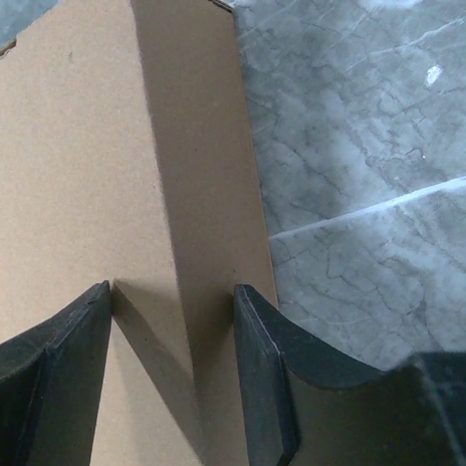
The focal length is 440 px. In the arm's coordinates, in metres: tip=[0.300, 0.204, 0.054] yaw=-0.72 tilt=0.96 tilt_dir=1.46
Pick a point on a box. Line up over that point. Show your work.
Box: pixel (84, 156)
Spot straight below the gripper: (174, 293)
Offset right in the picture ≈ -0.023 m
Offset up in the picture ≈ 0.046 m
Picture right, in the arm's axes = (cos(yaw), sin(yaw)) = (cos(-0.72), sin(-0.72)) = (0.752, -0.659)
Picture up, in the arm's axes = (-sin(yaw), cos(yaw)) = (0.659, 0.752)
Move = offset right * picture right + offset up * picture up = -0.023 * (0.752, -0.659) + 0.046 * (0.659, 0.752) = (0.013, 0.050) m
Goal = tip + move = (0.300, 0.204) + (0.013, 0.050) = (0.313, 0.254) m
Length of the move = sqrt(0.013^2 + 0.050^2) = 0.052 m
Lined up already (within 0.02 m)? 0.052 >= 0.02, so no
